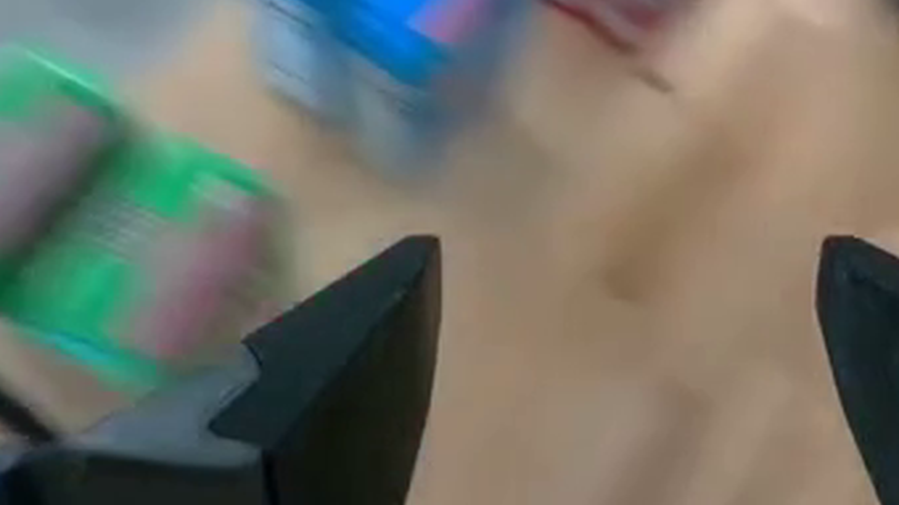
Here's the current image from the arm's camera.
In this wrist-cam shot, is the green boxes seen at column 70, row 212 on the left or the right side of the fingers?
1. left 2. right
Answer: 1
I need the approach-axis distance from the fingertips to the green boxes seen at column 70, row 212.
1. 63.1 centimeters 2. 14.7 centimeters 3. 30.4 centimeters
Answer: 2
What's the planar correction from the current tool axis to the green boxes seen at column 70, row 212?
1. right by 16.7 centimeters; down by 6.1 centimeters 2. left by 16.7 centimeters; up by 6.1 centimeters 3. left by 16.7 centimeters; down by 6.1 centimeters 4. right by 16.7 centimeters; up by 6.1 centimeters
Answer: 3
